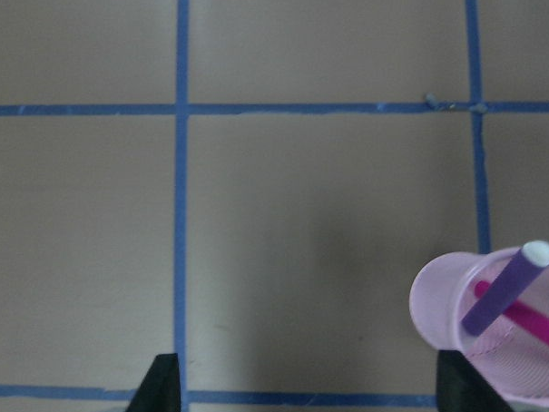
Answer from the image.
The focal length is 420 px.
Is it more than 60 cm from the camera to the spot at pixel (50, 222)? no
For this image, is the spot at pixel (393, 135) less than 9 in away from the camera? no
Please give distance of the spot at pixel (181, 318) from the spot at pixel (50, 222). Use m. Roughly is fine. 0.14 m
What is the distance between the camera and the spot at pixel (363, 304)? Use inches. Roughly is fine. 13 in
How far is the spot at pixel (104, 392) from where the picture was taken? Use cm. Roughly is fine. 34 cm
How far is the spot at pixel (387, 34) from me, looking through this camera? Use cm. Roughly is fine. 36 cm
